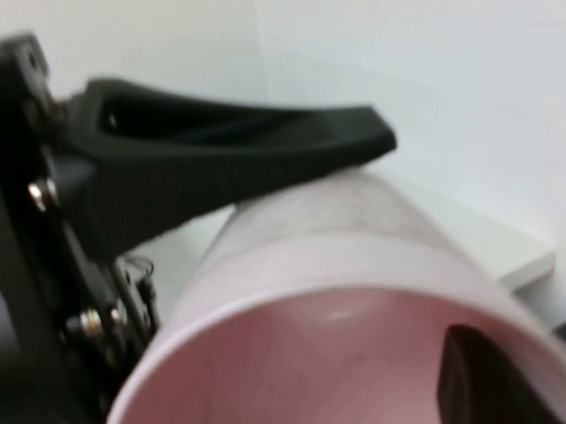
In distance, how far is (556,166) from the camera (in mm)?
611

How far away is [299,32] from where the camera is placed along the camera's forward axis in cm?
95.9

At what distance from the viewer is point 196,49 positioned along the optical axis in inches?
42.26

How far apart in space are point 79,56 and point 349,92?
502 millimetres

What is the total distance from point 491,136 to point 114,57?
2.290 feet

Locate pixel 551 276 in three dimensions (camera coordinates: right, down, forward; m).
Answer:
(0.347, 0.073, 0.680)

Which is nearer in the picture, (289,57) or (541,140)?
(541,140)

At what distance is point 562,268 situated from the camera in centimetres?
66.3

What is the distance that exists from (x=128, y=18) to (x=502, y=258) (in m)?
0.77

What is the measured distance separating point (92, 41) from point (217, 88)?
0.844 feet

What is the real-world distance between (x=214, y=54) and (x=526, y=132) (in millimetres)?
666

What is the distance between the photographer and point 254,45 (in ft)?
3.67

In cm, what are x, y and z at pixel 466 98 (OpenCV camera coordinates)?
(24.2, -15.2, 68.3)

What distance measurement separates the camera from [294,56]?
100.6 centimetres

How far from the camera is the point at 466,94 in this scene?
0.68 metres

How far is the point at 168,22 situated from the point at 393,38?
478mm

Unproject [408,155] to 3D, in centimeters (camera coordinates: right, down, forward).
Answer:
(20.2, -9.5, 81.9)

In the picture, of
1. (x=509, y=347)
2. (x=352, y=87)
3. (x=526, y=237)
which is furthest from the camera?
(x=352, y=87)

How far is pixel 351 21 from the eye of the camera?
0.82 m

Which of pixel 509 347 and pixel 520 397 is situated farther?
pixel 509 347

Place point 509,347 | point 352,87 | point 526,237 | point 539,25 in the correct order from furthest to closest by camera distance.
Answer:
point 352,87 → point 526,237 → point 539,25 → point 509,347

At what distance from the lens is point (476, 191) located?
2.391 ft

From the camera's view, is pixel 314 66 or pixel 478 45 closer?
pixel 478 45
